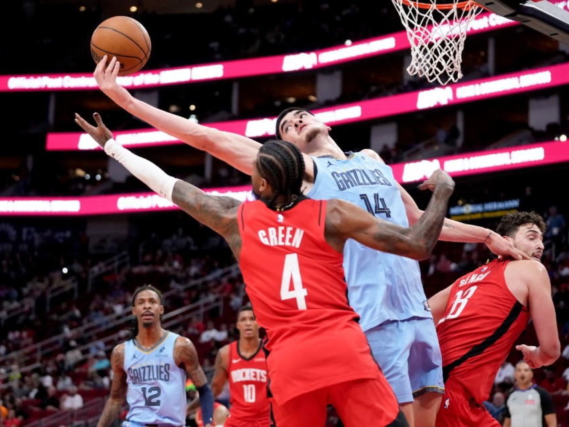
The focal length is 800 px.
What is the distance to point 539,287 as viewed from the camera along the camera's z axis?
451 centimetres

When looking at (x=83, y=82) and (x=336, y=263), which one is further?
(x=83, y=82)

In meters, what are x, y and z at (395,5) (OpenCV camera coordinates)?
(1.05, -1.96, 7.57)

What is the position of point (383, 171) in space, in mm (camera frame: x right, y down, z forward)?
(518, -221, 4177)

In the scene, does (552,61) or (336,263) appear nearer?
(336,263)

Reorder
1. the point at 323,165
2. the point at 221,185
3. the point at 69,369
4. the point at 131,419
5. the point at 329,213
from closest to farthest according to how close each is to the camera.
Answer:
the point at 329,213 < the point at 323,165 < the point at 131,419 < the point at 69,369 < the point at 221,185

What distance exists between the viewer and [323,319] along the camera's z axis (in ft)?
10.5

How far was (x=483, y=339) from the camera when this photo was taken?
15.0 feet

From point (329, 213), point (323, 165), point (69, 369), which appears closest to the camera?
point (329, 213)

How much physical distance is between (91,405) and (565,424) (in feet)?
32.7

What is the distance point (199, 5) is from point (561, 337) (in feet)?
75.1

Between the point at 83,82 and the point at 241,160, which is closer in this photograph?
the point at 241,160

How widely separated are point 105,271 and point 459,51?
21920 mm

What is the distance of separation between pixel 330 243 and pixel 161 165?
96.0 feet

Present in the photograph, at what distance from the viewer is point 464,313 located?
4674 mm

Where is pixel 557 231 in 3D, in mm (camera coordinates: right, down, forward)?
(6498, 437, 19027)

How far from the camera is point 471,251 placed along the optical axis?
19.6 metres

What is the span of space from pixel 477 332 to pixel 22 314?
22.6 m

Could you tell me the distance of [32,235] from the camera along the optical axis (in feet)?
103

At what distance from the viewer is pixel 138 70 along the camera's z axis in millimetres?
5376

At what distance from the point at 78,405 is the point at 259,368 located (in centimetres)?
1029

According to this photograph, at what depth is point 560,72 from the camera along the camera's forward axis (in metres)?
21.0

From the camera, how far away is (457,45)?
745cm
